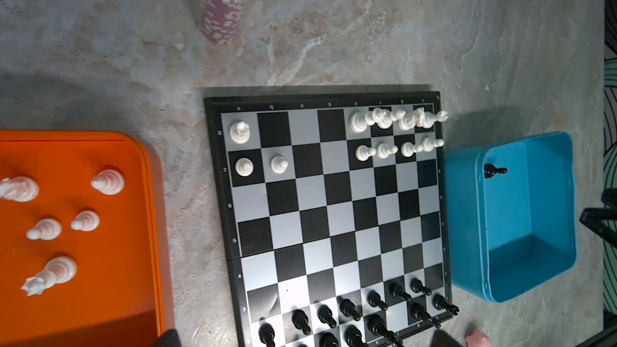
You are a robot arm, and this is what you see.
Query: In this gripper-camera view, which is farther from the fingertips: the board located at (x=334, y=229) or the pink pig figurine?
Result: The pink pig figurine.
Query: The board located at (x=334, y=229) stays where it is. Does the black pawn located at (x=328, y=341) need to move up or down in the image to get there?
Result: Up.
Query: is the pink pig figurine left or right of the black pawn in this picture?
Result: Right.
